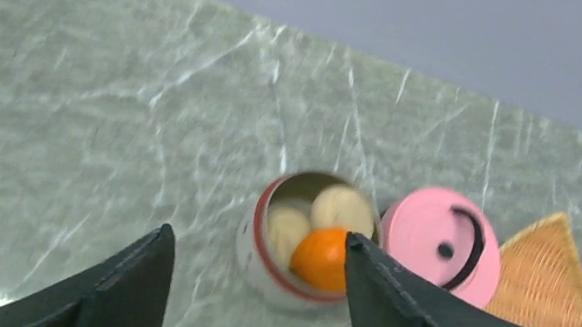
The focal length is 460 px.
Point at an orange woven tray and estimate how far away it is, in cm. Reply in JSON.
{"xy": [542, 294], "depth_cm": 52.7}
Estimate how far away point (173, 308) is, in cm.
39.2
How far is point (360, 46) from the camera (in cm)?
58.5
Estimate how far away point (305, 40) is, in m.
0.561
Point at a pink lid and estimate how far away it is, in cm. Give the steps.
Location: (431, 238)
Edge pixels: (391, 207), (499, 268)
Apparent size = √((499 - 391)² + (268 - 207)²) = 124 px
True size ≈ 12.1 cm
Depth = focal length · true size / apparent size = 460 · 12.1 / 124 = 44.9 cm
